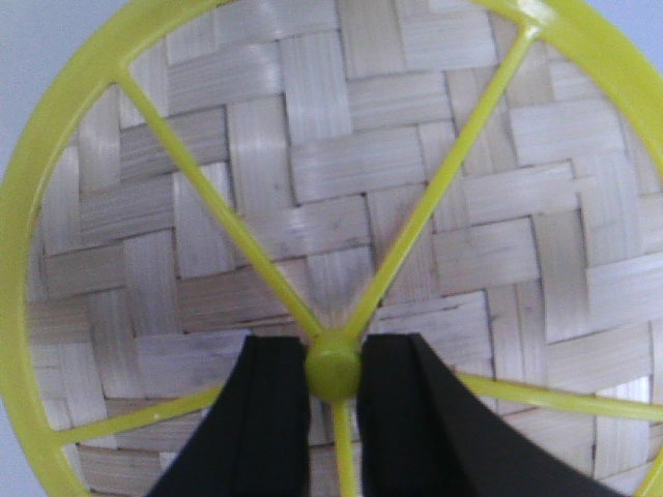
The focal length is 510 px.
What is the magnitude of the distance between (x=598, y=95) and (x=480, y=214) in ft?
0.156

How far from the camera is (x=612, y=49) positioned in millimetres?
140

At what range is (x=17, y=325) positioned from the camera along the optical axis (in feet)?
0.473

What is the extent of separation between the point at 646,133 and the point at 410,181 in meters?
0.066

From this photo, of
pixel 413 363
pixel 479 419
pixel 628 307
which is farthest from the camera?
pixel 628 307

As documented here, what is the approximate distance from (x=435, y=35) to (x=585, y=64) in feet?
0.138

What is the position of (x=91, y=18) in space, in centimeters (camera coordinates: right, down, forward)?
(-8.9, -8.2, 19.4)

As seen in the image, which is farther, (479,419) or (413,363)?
(413,363)

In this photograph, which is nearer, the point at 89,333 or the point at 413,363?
the point at 413,363

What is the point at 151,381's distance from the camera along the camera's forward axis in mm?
135

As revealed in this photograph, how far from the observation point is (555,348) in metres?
0.131

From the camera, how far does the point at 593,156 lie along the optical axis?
0.136 meters

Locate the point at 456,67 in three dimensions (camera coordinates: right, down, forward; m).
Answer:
(0.035, -0.046, 0.139)

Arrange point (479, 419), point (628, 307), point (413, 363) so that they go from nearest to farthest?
point (479, 419) → point (413, 363) → point (628, 307)

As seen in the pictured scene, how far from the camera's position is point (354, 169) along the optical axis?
13.4cm

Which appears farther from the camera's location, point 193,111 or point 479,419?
point 193,111

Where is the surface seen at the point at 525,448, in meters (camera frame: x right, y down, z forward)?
(0.028, 0.030, 0.073)

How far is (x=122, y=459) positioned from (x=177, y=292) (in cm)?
4.8

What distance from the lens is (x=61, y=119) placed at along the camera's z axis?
143 mm

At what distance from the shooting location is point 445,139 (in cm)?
13.5

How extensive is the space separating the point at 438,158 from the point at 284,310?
0.057 metres

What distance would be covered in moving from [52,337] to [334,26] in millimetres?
115

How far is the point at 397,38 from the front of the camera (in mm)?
139
